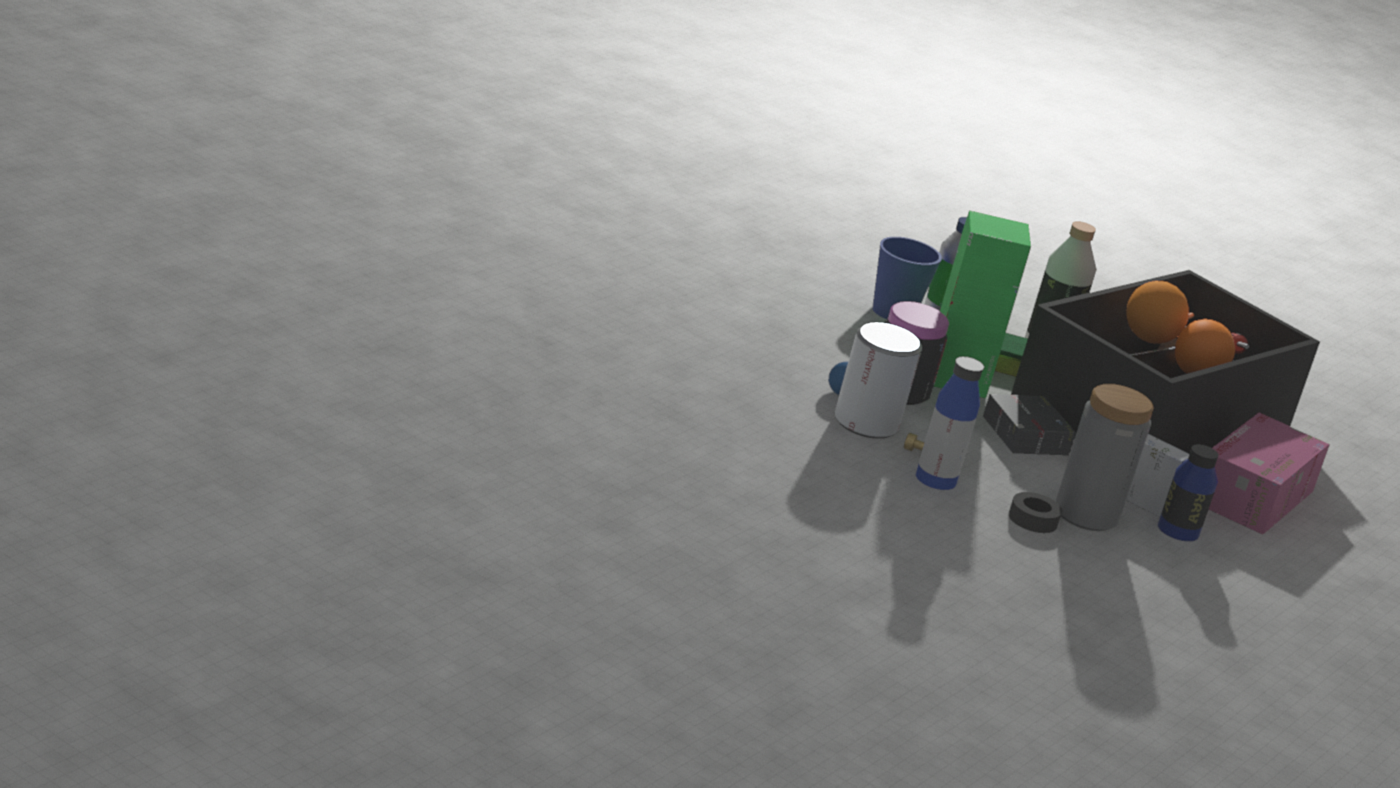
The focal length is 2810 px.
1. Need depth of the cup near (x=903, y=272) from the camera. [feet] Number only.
11.1
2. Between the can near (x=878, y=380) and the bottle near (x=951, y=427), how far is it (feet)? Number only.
0.4
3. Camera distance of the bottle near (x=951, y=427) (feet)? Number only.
9.9
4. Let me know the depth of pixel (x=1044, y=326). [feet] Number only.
10.6
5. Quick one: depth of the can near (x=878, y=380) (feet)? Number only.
10.1
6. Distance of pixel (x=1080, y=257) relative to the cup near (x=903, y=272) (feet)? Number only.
0.7
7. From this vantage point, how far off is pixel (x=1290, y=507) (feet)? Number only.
10.4
